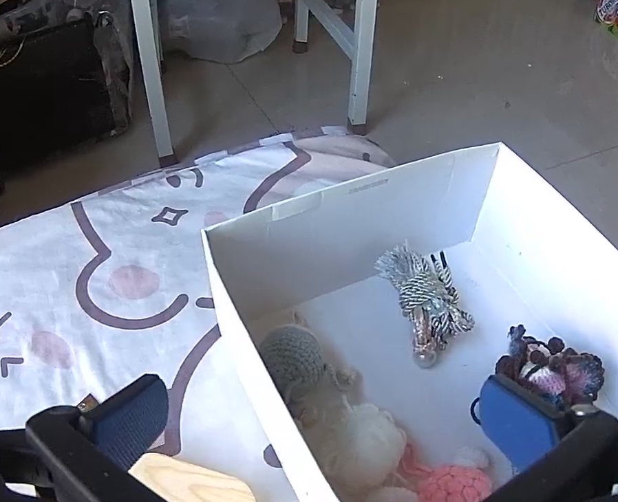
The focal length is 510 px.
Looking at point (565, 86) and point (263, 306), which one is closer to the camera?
point (263, 306)

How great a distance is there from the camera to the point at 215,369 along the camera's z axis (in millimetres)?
384

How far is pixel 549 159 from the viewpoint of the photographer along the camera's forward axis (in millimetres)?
865

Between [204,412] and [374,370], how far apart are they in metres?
0.132

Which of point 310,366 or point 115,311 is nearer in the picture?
point 310,366

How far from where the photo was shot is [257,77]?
40.64 inches

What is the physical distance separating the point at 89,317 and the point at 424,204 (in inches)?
11.78

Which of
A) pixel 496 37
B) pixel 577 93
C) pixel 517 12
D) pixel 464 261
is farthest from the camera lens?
pixel 517 12

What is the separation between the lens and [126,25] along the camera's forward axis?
805 mm

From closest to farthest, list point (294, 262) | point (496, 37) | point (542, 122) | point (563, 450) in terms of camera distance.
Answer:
point (563, 450), point (294, 262), point (542, 122), point (496, 37)

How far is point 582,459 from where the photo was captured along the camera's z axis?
0.073 m

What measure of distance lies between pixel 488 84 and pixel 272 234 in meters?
0.884

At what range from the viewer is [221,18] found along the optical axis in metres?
0.994

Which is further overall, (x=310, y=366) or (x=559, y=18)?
(x=559, y=18)

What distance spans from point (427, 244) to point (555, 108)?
2.475 feet

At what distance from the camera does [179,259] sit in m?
0.462

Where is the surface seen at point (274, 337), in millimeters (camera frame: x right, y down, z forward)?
(-24, 59, 345)

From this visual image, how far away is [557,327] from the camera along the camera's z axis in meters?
0.403

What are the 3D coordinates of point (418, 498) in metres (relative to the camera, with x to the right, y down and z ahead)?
(0.066, 0.151, 0.284)

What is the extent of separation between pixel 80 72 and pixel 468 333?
2.349 ft

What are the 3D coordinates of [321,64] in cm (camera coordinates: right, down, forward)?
(2.5, -40.8, 107.3)

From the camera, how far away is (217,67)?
1.059 m

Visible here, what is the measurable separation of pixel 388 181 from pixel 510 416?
0.900 feet
